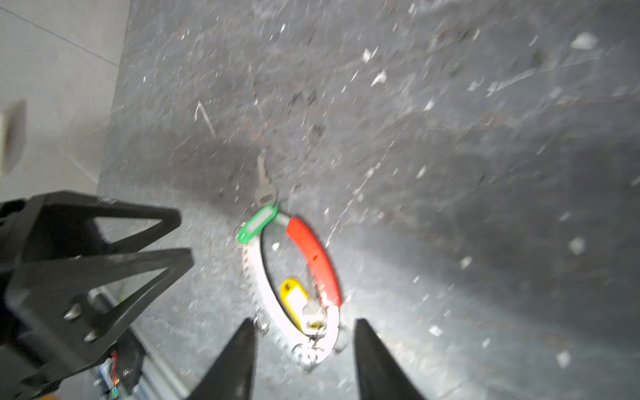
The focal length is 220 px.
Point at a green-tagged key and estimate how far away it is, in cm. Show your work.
Location: (252, 228)
Opposite edges: (238, 241), (276, 205)
Size in pixels = sqrt((276 - 238)**2 + (241 - 205)**2) = 52 px
Real size ~ 5.0 cm
Depth = focal length * real size / size in pixels = 220 * 5.0 / 52 = 21.2 cm
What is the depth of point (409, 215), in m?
0.164
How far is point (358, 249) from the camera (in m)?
0.182
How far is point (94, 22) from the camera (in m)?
0.519
